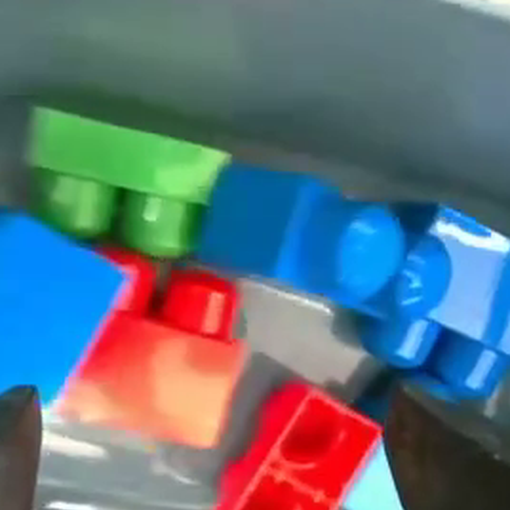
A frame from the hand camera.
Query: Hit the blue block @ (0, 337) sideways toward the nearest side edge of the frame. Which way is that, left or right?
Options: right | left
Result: left
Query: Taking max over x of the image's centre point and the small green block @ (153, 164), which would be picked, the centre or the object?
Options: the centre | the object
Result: the centre
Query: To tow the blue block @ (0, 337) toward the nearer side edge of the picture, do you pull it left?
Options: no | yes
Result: yes
